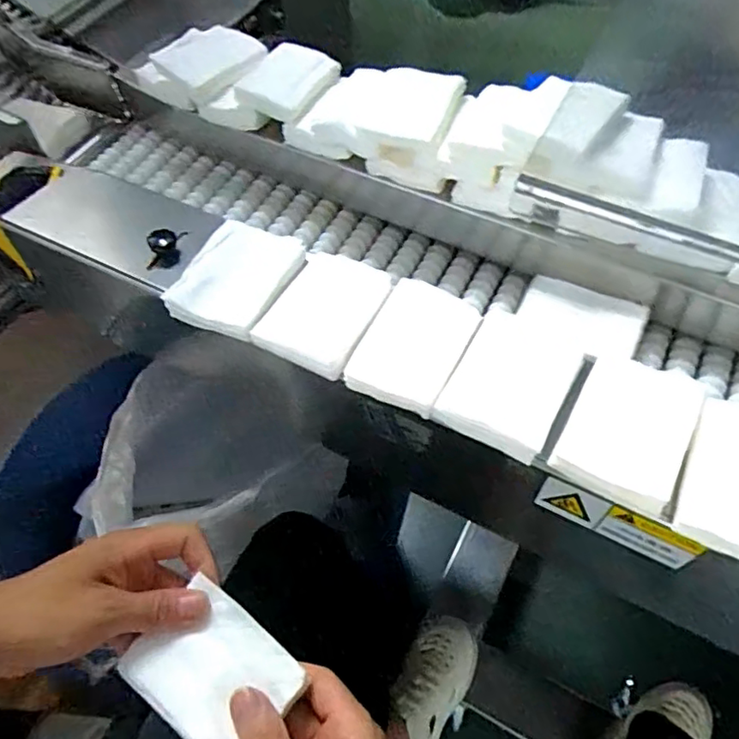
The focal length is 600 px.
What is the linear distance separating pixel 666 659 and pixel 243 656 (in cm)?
96.9

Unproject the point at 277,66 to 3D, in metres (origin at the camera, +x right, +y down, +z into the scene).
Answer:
(-0.092, -0.304, 0.598)

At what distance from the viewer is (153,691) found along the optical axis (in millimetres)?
363

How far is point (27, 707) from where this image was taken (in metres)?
0.81

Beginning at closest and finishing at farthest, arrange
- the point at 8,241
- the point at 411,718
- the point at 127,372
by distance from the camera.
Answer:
the point at 8,241 → the point at 411,718 → the point at 127,372

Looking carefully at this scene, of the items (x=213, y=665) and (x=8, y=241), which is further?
(x=8, y=241)

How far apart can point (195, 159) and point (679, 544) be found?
608mm

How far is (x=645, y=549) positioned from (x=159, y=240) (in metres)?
0.45

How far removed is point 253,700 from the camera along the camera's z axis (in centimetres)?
35.7

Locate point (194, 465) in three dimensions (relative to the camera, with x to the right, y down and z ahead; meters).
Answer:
(-0.280, 0.153, 0.952)

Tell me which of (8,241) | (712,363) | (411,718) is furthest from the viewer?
(411,718)

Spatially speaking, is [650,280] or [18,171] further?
[18,171]

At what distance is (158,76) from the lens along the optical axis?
2.049ft

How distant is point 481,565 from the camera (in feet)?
3.71

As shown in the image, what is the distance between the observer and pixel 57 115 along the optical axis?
0.68 metres

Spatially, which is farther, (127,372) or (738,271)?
(127,372)

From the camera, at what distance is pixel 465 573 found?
1.13 meters

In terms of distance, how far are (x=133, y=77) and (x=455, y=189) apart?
385 mm

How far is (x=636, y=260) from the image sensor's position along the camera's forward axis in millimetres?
512

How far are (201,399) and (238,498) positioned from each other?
0.882 feet

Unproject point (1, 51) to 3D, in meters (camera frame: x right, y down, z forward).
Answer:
(-0.488, -0.421, 0.790)

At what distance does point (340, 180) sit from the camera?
604 millimetres

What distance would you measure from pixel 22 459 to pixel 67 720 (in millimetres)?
438
